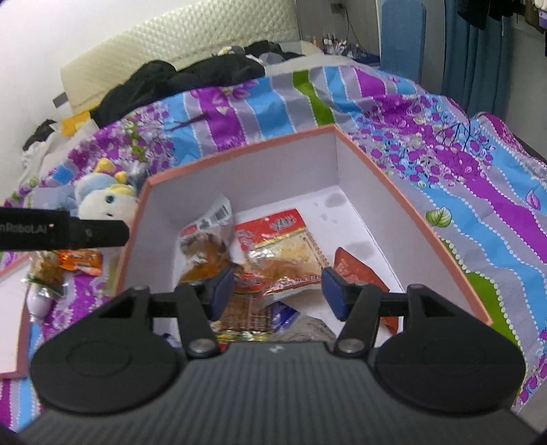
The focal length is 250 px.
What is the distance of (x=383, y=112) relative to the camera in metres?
0.580

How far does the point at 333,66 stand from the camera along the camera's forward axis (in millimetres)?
625

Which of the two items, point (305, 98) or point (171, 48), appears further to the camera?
point (171, 48)

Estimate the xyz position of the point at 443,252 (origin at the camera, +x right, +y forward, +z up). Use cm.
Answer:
(13.9, 17.8, -3.4)

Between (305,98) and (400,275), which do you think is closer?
(400,275)

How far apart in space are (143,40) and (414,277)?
196.5 cm

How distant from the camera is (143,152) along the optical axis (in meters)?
0.546

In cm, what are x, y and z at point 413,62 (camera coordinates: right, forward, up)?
(80.6, 115.4, 88.1)

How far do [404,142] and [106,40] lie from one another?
1.965m

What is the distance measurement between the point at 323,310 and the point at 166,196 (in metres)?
0.291

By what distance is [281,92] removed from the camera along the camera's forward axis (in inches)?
23.64

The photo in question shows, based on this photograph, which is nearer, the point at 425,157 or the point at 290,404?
the point at 290,404

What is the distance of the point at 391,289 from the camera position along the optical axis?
0.921 ft

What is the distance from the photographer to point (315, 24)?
5.043 ft

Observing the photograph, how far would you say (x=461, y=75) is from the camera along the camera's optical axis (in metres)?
1.446

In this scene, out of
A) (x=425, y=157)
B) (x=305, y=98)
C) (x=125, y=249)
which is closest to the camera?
(x=125, y=249)

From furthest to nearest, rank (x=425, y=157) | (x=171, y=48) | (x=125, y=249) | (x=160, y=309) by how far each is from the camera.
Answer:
(x=171, y=48), (x=425, y=157), (x=125, y=249), (x=160, y=309)

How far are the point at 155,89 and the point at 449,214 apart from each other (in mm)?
865

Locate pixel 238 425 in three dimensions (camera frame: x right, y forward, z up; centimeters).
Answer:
(-0.7, 3.3, -3.8)

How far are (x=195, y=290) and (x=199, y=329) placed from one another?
2.8cm

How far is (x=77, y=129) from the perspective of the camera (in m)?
1.173

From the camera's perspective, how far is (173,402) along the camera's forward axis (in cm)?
3.6

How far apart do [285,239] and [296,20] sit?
1824mm
